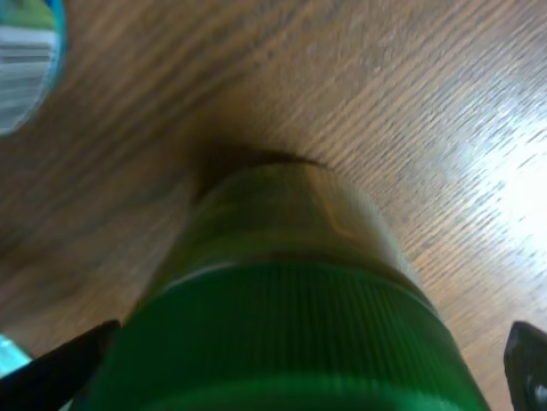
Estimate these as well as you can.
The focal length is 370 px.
Input: What lateral correction lines the TCP up with the metal can seen at (10, 30), in meters?
Output: Left 0.064 m
Input: I need to line up with the green-lidded jar seen at (284, 321). How far sideways, in meters?
Output: Left 0.004 m
Input: How far is it, along the gripper's heading, from the fingertips to the metal can seen at (10, 30), in meters?
Output: ~0.013 m
